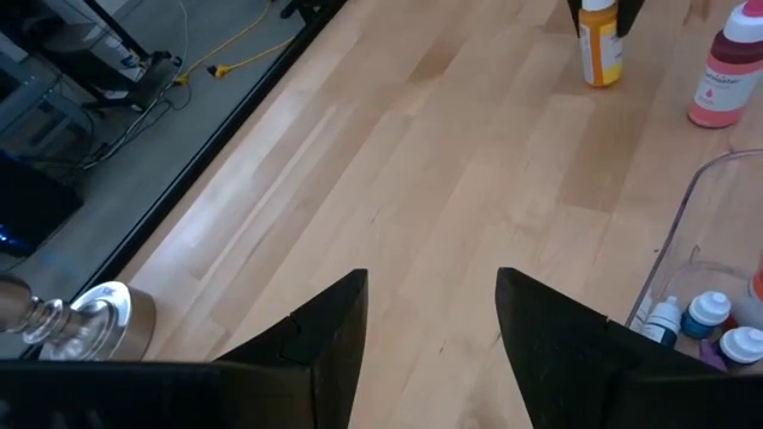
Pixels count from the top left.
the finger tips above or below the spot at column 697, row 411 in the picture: above
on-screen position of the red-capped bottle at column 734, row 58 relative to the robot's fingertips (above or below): above
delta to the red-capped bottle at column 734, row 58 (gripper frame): 24cm right, then 7cm up, then 20cm forward
